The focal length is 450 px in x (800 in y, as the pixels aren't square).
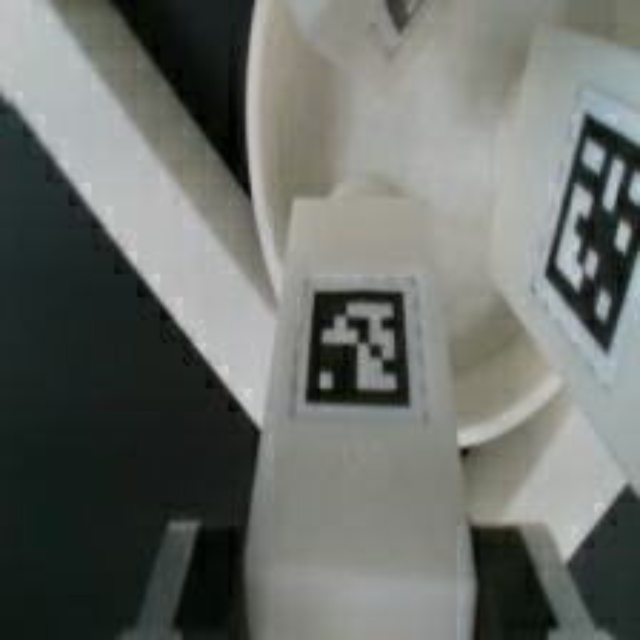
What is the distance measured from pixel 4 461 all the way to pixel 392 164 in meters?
0.175

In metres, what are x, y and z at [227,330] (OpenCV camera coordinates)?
(-0.029, 0.003, 0.132)

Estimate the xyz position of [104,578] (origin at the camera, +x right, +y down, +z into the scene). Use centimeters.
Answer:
(-9.6, 6.5, 19.8)

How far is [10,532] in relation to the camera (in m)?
0.199

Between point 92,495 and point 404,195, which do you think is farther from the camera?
point 92,495

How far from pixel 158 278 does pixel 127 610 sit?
11.2 centimetres

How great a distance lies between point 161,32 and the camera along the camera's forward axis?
146 millimetres

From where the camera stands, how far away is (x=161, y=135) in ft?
0.424

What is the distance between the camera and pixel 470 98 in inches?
5.26

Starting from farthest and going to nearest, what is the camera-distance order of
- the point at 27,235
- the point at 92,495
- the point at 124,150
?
the point at 92,495 > the point at 27,235 > the point at 124,150

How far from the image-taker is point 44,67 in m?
0.123

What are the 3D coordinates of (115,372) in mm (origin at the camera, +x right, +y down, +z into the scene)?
(-81, 13, 175)

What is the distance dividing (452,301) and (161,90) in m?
0.100

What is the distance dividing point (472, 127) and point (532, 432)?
0.054 m

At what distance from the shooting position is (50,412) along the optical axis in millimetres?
183

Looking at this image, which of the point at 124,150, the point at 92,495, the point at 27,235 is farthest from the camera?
the point at 92,495

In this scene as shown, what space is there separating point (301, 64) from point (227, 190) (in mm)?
32

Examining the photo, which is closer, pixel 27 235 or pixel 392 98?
pixel 392 98

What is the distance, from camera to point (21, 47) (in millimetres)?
123

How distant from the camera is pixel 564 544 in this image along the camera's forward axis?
0.132 meters

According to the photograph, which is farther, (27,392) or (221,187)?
(27,392)

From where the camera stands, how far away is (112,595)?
0.199m
